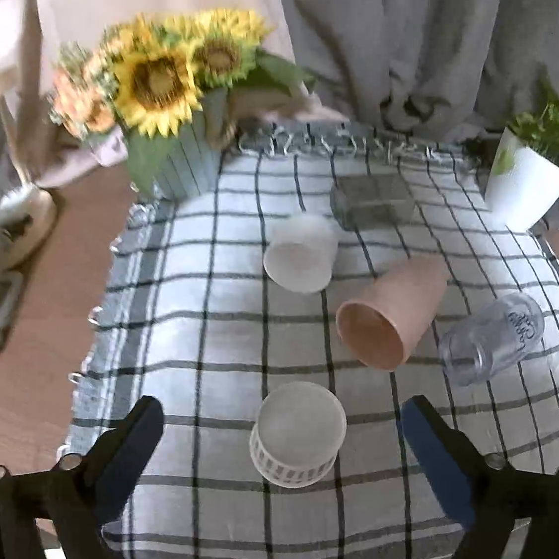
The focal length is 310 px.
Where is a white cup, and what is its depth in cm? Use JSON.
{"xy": [302, 258], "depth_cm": 28.7}
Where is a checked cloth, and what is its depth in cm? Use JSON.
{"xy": [195, 293], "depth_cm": 32.1}
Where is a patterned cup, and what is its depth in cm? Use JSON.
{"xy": [296, 436], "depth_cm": 16.2}
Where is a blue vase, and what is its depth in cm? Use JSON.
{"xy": [182, 160], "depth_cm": 34.5}
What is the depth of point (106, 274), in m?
0.338
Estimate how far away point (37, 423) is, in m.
0.235
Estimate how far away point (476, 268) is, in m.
0.356
